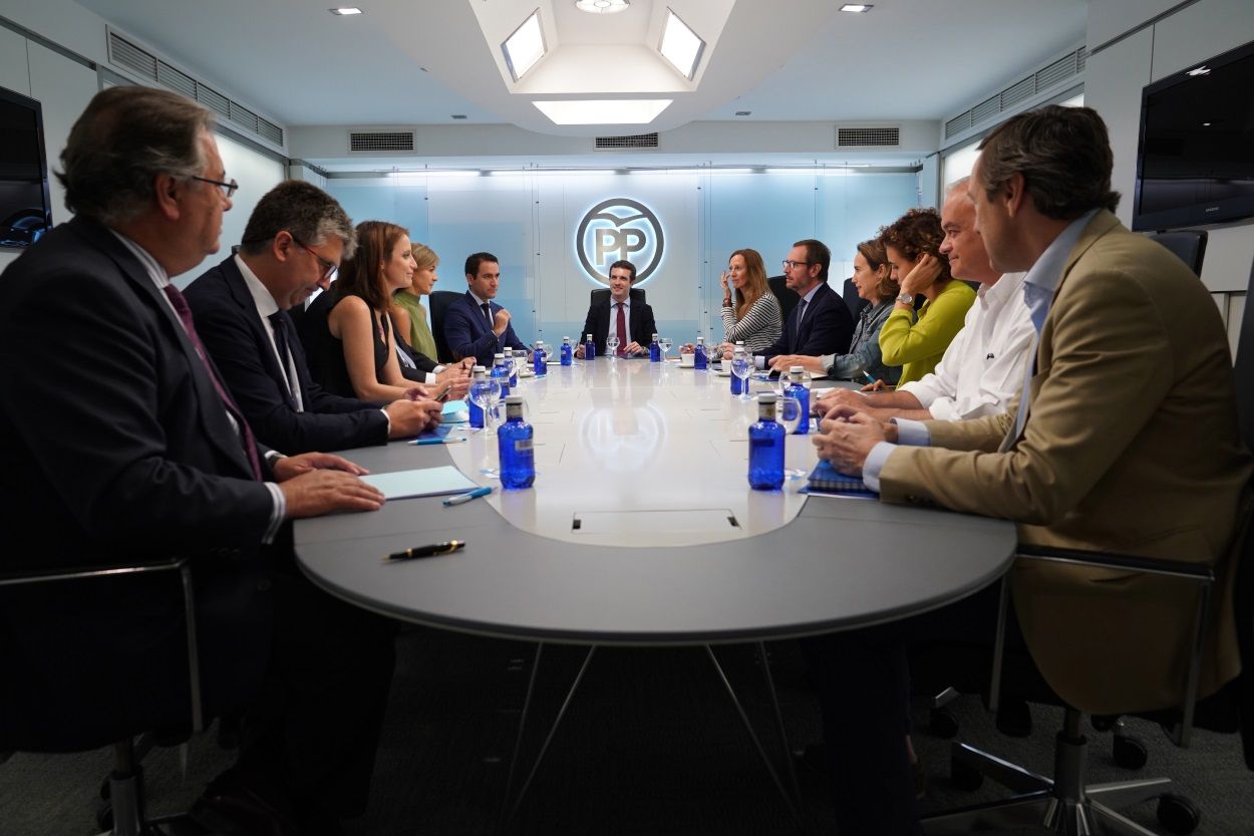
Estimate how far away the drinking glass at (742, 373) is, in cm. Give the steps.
Opposite edges: (746, 353), (743, 397)
True span ≈ 17.1 cm
Apparent span = √((746 - 743)² + (397 - 353)²) = 44 px
Focal length ≈ 830 px
Distance = focal length × true span / apparent span = 830 × 17.1 / 44 = 322.6 cm
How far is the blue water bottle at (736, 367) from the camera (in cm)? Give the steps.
Opposite edges: (736, 344), (745, 397)
True span ≈ 20.9 cm
Apparent span = √((745 - 736)² + (397 - 344)²) = 54 px
Distance = focal length × true span / apparent span = 830 × 20.9 / 54 = 321.2 cm
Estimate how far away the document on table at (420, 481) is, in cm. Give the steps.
Opposite edges: (362, 478), (479, 485)
True span ≈ 24.3 cm
Apparent span = √((479 - 362)² + (485 - 478)²) = 117 px
Distance = focal length × true span / apparent span = 830 × 24.3 / 117 = 172.4 cm
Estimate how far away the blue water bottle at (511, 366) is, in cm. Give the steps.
Opposite edges: (508, 347), (515, 388)
True span ≈ 18.1 cm
Apparent span = √((515 - 508)² + (388 - 347)²) = 42 px
Distance = focal length × true span / apparent span = 830 × 18.1 / 42 = 357.7 cm
